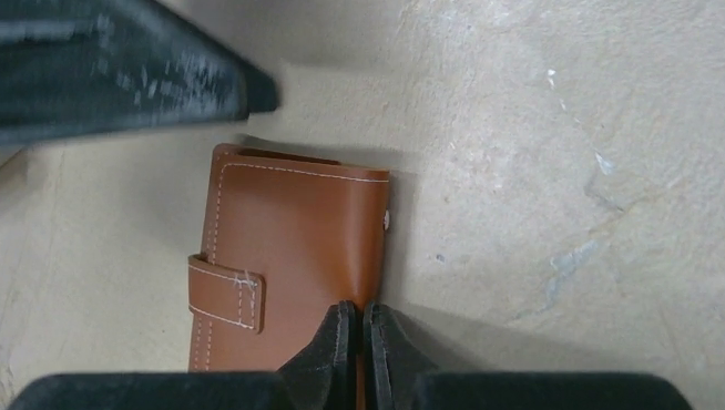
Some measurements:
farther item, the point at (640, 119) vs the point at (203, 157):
The point at (203, 157)
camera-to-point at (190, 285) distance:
0.188 meters
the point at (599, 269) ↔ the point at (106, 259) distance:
0.239 meters
